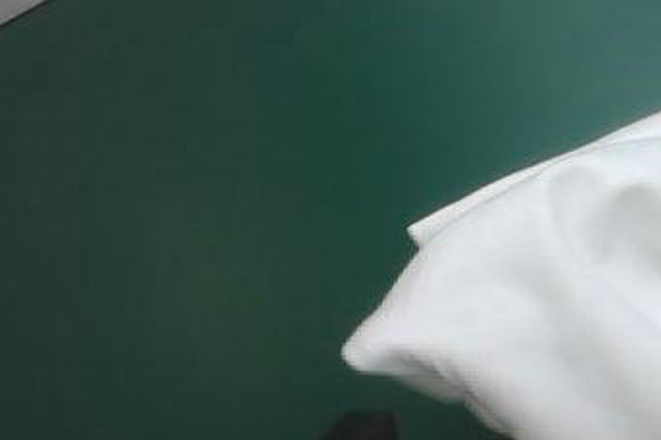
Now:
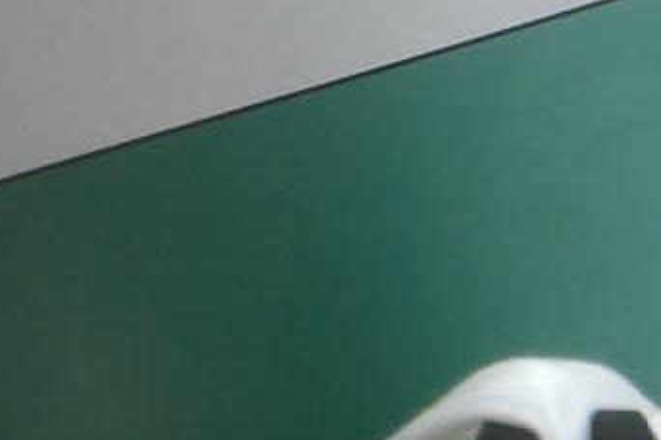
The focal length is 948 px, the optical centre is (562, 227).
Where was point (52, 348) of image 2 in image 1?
[26, 150]
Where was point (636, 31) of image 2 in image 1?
out of view
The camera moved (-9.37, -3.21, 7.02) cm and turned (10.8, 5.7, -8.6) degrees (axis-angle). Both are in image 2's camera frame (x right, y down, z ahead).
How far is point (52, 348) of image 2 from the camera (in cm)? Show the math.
Match in image 1: (26, 150)
Lens distortion: too large to triangulate
Depth ≈ 29.2 cm
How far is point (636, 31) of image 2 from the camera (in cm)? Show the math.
Match in image 1: out of view, so can't triangulate
Depth ≈ 33.5 cm
